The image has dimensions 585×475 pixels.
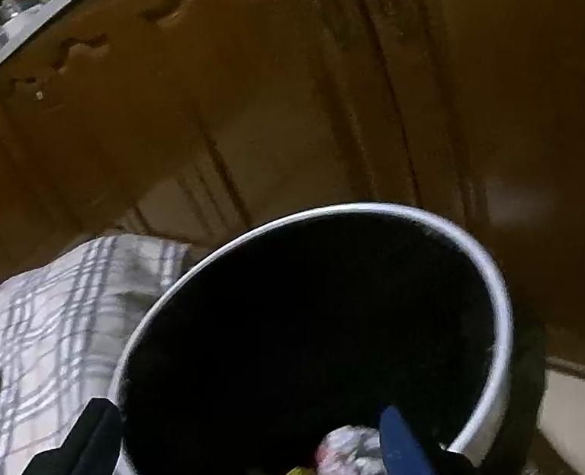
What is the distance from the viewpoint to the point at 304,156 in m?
0.707

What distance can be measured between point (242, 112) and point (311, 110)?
136 mm

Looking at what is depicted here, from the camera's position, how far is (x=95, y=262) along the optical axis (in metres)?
0.414

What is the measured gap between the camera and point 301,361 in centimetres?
31.5

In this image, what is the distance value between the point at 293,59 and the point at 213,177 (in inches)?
14.26

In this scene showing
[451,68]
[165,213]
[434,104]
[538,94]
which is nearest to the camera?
[538,94]

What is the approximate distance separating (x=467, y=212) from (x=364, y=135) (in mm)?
168

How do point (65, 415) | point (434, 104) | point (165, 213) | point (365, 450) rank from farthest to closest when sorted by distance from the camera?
point (165, 213) → point (434, 104) → point (365, 450) → point (65, 415)

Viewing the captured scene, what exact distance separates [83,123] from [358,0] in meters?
0.846

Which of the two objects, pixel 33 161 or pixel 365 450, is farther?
pixel 33 161

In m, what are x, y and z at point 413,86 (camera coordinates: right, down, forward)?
(0.142, -0.177, 0.517)

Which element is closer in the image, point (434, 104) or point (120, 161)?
point (434, 104)

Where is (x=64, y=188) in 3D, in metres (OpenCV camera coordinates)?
(-0.771, -0.181, 1.468)

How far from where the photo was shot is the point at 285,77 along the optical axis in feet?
2.041

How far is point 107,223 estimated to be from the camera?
1.435 metres

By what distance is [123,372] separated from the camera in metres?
0.238

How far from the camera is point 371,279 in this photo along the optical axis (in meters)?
0.291

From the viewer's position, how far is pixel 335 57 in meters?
0.552

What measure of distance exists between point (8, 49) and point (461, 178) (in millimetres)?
1167

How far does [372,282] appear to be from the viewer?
0.956ft

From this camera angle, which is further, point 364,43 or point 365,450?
point 364,43

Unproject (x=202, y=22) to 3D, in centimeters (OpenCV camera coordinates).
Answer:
(-12.5, -32.0, 63.5)

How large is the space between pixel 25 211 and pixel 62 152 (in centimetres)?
34.5
